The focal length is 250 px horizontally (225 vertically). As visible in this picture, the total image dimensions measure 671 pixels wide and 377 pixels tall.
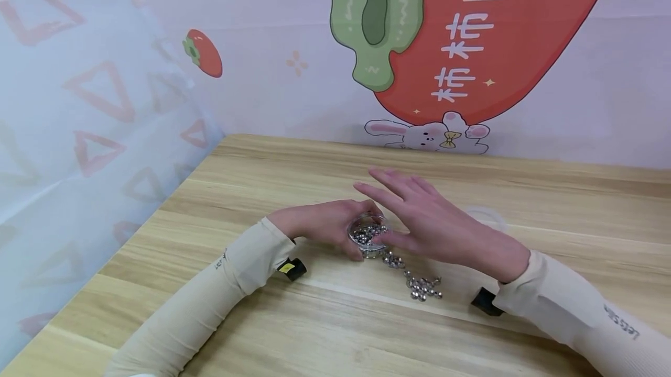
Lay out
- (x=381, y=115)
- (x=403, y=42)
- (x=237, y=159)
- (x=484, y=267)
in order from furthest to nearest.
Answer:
(x=237, y=159) > (x=381, y=115) > (x=403, y=42) > (x=484, y=267)

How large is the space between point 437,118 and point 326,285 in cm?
37.2

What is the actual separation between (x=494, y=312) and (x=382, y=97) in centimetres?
39.1

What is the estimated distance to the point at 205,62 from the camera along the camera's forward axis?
1.585 feet

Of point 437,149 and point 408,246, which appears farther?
point 437,149

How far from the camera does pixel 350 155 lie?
0.537m

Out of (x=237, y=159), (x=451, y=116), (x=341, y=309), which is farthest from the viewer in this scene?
(x=237, y=159)

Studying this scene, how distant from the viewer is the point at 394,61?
1.296 ft

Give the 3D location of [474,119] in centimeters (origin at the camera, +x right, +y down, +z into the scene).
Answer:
(23.8, -13.7, 44.3)

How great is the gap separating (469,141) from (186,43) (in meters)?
0.575

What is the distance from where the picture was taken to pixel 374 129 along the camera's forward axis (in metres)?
0.509

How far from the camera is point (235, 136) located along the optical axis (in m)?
0.632

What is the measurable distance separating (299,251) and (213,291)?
0.457 ft

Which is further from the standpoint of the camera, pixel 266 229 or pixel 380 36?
pixel 380 36

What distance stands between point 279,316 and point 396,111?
0.420 metres

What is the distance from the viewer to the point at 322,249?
394 mm

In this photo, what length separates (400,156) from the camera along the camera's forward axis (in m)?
0.530

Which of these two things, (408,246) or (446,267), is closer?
(408,246)

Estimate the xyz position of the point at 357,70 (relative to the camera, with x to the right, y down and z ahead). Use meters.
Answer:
(0.027, -0.225, 0.421)

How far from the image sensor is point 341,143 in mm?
569

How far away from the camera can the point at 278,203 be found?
1.551ft

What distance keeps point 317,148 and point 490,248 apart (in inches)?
16.22

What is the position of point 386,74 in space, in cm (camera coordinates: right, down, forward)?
(7.5, -21.0, 41.0)
